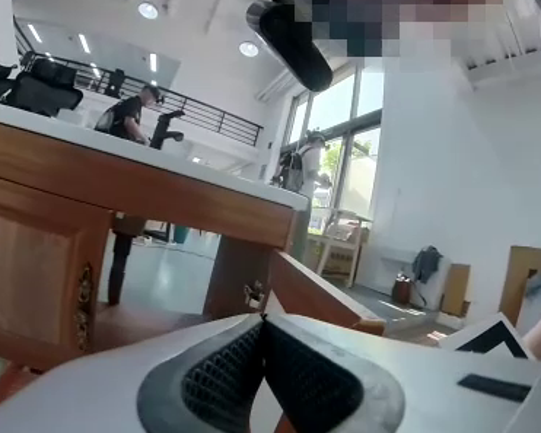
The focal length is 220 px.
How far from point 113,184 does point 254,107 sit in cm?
770.1

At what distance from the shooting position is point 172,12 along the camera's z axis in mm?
4931

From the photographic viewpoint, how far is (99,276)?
26.8 cm

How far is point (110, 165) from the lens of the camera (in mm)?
270

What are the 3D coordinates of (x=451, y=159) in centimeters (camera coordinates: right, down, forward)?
(214.4, -65.0, 214.6)

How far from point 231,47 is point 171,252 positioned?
7535mm

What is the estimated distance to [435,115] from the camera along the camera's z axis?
2.358m

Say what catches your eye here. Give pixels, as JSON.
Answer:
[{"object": "cabinet", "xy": [35, 252]}]

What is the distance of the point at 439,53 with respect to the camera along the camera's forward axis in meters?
2.270

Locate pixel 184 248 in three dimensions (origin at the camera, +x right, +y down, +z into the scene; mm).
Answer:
(-879, 335, 2138)

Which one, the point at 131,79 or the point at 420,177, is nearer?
the point at 420,177

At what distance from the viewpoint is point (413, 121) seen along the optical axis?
104.04 inches

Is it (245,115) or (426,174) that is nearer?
(426,174)

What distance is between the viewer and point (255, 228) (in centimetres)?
38.3

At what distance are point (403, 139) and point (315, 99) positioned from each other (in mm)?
3520

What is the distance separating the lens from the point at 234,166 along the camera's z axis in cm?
769.4

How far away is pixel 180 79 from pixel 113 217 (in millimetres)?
7465

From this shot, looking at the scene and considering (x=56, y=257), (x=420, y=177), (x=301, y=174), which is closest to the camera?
(x=56, y=257)
